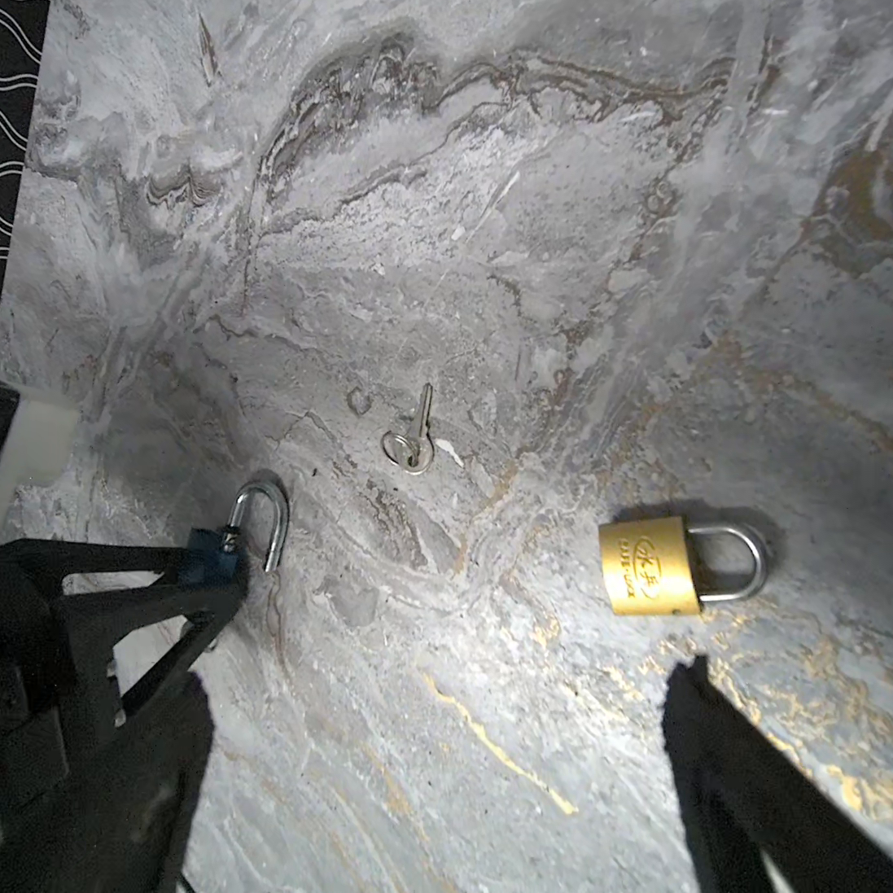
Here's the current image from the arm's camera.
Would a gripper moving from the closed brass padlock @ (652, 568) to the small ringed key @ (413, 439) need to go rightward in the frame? No.
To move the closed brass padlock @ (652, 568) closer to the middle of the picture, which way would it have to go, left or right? Left.
